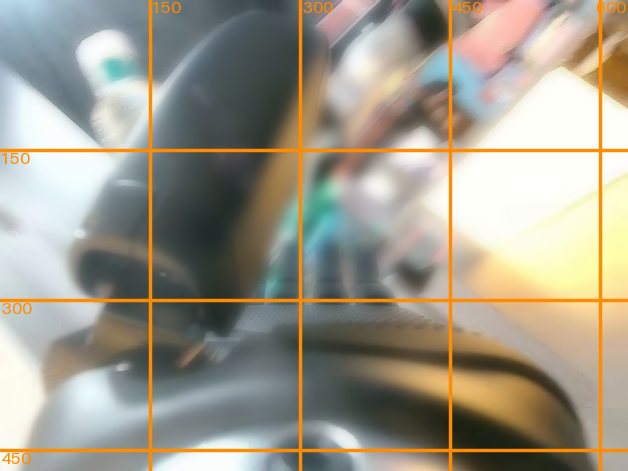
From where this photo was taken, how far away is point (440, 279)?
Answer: 384 millimeters
